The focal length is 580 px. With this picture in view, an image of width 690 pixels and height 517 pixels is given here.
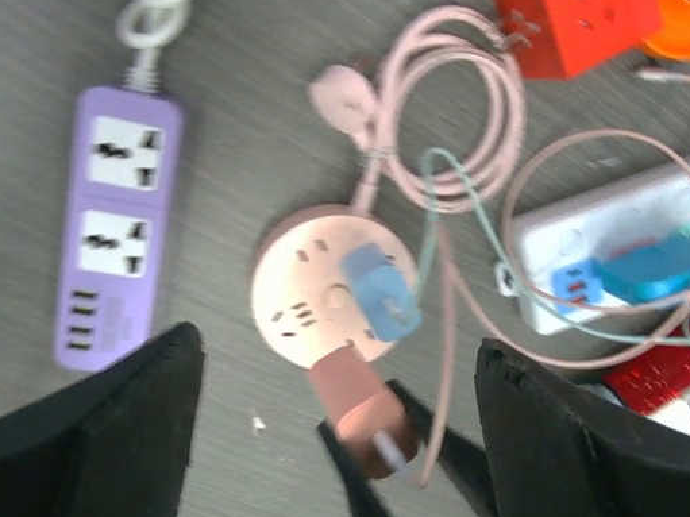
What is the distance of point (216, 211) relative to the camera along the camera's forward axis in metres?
0.353

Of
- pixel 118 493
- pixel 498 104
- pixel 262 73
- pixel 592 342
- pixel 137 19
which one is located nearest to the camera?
pixel 118 493

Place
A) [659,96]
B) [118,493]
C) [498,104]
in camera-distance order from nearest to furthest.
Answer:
[118,493]
[498,104]
[659,96]

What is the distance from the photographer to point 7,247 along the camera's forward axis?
1.105 feet

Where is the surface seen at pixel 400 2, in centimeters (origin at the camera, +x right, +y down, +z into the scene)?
(3.2, -14.6, 33.6)

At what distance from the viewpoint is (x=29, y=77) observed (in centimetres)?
31.3

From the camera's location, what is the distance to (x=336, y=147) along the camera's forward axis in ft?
1.161

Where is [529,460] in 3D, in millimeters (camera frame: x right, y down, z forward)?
(34, 37, 106)

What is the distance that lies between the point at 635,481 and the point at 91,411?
7.7 cm

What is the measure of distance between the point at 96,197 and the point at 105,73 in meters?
0.069

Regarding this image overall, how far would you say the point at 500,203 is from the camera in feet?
1.262

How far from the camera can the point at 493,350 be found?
133mm

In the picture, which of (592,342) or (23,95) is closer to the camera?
(23,95)

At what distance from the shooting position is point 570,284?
37.7 centimetres

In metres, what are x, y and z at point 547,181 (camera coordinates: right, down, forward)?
(0.134, -0.051, 0.385)

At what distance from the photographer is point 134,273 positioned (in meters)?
0.324

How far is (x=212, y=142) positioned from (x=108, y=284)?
0.325 ft

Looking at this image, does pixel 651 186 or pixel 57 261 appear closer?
pixel 57 261

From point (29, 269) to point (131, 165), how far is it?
0.099 m

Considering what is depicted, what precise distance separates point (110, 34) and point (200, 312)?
16.7cm

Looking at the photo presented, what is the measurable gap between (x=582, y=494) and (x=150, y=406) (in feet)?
0.246

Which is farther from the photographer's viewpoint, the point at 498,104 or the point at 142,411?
the point at 498,104

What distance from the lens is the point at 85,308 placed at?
0.326m
